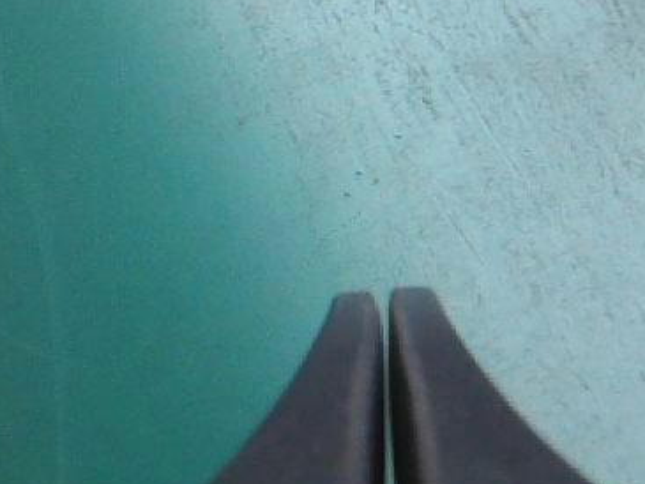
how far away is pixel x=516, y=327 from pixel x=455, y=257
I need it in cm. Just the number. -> 4.6
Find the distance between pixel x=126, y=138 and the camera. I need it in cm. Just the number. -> 51.1
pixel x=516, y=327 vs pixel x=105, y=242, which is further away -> pixel x=105, y=242
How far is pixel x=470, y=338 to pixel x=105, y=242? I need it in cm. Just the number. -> 20.4
